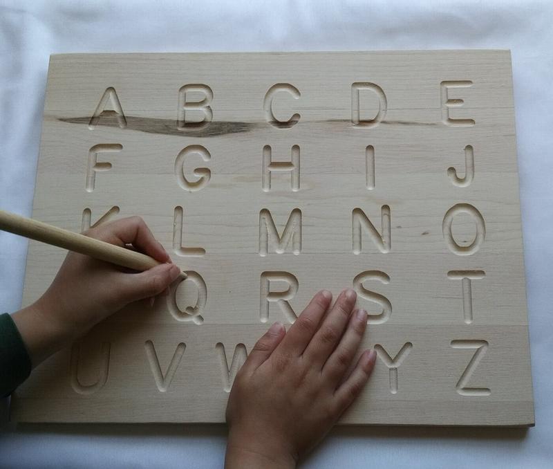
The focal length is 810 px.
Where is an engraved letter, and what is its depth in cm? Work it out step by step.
Location: (373, 295)
Edge pixels: (366, 271), (383, 322)
Size in pixels = sqrt((383 - 366)^2 + (322 - 271)^2) = 54 px
Actual size: about 4.4 cm
Distance = focal length * actual size / size in pixels = 810 * 4.4 / 54 = 66.0 cm
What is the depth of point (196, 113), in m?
0.701
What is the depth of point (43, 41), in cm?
75.4
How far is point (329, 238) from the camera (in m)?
0.674
